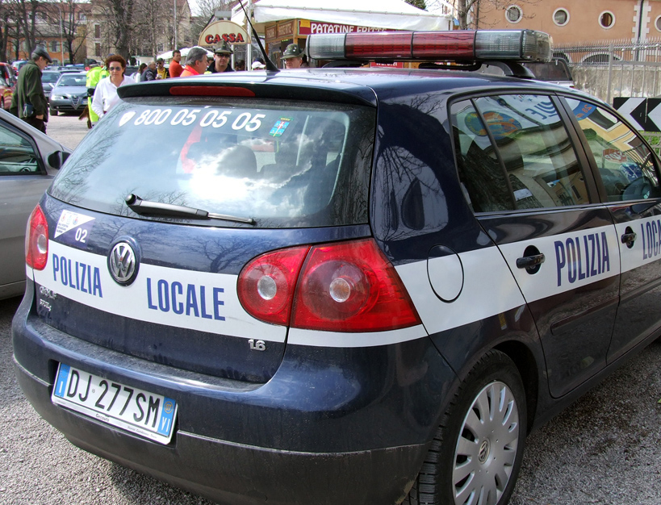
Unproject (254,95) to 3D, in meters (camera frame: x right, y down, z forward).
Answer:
(-0.26, -0.53, 2.40)

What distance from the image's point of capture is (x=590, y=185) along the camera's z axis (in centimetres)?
313

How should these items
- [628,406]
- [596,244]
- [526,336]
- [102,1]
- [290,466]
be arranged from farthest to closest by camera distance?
[102,1] → [628,406] → [596,244] → [526,336] → [290,466]

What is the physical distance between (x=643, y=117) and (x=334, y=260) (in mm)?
12435

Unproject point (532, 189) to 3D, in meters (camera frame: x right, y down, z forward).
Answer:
(0.80, -0.25, 2.75)

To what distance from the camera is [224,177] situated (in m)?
2.26

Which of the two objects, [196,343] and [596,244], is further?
[596,244]

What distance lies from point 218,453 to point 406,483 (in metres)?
0.58

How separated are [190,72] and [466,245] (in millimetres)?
6868

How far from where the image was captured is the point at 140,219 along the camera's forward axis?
2315 mm

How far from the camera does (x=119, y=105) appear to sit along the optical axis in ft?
9.24

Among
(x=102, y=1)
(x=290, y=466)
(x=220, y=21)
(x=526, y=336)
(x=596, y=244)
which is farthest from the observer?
(x=102, y=1)

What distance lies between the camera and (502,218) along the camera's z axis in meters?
2.50

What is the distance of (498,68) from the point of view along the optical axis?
354 centimetres

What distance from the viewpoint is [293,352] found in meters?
2.02

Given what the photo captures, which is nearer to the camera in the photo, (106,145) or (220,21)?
(106,145)

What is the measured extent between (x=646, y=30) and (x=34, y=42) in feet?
190

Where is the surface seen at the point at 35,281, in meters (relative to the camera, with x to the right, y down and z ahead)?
(-1.11, 0.11, 2.68)

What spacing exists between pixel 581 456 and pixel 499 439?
0.83 metres

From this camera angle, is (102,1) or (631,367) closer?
(631,367)

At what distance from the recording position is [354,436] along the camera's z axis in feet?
6.58

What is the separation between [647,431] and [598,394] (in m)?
0.43

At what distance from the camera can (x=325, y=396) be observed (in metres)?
1.98
